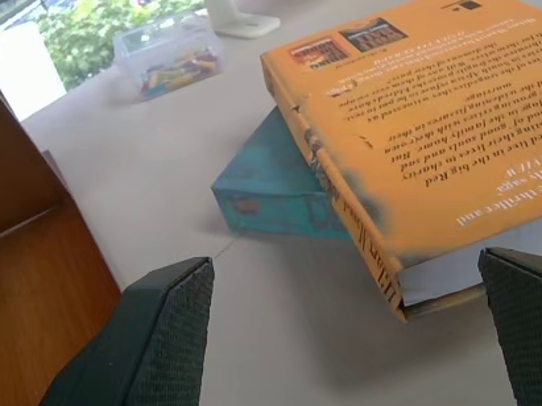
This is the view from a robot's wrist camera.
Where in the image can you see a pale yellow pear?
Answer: I don't see any pale yellow pear in this image.
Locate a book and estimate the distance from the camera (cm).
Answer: (x=497, y=137), 19.4 centimetres
